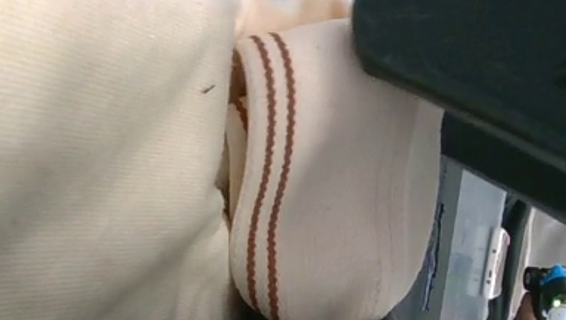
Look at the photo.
* **nearer item, the surface at column 488, row 201 vs the surface at column 224, row 195:** The surface at column 224, row 195
* **the surface at column 532, row 109 distance to camera:** 9.6 centimetres
* **the surface at column 59, row 185-the surface at column 246, row 292 closer to camera:** The surface at column 59, row 185
